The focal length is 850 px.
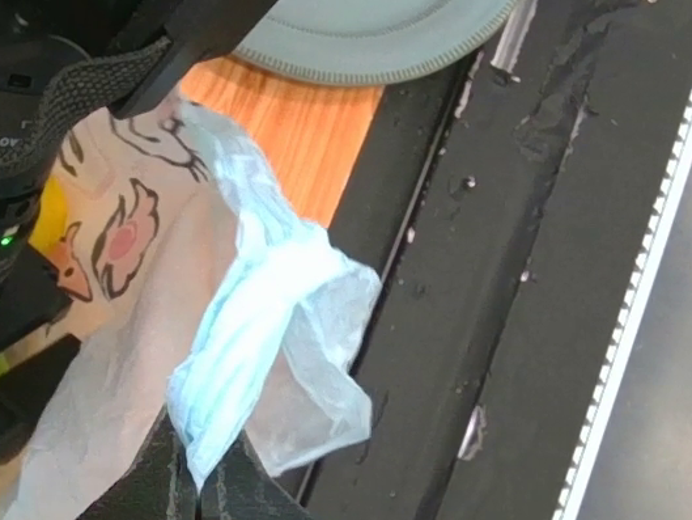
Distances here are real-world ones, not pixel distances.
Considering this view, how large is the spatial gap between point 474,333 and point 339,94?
139 millimetres

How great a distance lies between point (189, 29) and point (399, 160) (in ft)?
0.910

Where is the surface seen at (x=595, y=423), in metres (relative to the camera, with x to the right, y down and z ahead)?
(0.122, 0.083, 0.446)

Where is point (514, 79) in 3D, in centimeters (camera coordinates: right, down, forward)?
(8.5, -9.4, 47.5)

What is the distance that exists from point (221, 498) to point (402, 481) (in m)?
0.325

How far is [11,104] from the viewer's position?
0.181 m

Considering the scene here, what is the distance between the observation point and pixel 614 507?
1.445ft

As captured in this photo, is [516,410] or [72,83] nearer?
[72,83]

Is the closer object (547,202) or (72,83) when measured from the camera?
(72,83)

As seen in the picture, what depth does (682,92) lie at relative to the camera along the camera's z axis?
498 mm

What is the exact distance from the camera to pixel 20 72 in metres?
0.176

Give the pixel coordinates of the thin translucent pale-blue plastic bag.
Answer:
(250, 342)

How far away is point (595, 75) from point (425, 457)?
0.225 m

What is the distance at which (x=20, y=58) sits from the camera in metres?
0.172

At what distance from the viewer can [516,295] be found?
1.470ft

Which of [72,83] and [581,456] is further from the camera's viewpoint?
[581,456]

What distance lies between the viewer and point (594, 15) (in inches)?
19.49

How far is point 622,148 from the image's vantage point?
0.482 m
